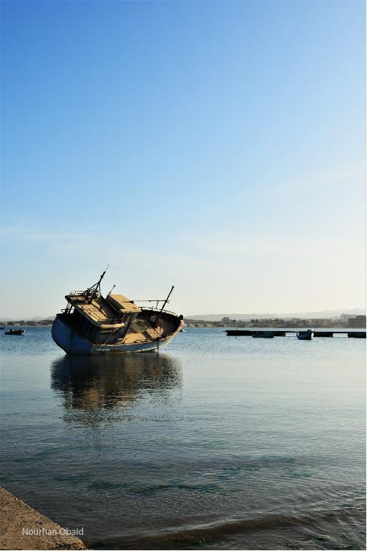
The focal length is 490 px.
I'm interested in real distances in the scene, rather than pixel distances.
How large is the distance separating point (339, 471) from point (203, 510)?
5.29 m

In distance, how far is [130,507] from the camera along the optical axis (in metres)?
11.5

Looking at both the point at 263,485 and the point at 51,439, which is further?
the point at 51,439

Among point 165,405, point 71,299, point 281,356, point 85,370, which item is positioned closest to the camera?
point 165,405

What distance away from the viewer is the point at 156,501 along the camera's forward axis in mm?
11930

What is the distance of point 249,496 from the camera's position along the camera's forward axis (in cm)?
1237

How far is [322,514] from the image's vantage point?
37.0 feet

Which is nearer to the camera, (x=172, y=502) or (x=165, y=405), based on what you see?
(x=172, y=502)

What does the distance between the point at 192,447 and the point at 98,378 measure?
23629 millimetres

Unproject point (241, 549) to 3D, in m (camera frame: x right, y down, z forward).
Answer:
(1.13, 5.36, 9.52)

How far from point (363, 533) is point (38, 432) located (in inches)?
505

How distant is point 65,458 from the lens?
1543cm

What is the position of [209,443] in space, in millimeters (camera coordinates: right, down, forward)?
(916, 6034, 17469)

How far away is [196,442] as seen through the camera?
17734mm

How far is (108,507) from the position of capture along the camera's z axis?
37.8 feet

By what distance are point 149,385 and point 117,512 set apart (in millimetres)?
24463

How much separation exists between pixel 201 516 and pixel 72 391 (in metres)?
22.3

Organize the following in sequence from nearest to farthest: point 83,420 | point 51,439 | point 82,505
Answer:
point 82,505 < point 51,439 < point 83,420

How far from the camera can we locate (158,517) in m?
10.9

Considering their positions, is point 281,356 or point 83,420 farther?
point 281,356

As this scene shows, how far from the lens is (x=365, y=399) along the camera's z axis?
97.0ft

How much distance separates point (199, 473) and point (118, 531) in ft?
14.2

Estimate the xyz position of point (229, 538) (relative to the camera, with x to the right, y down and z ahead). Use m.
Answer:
(0.94, 5.38, 9.98)
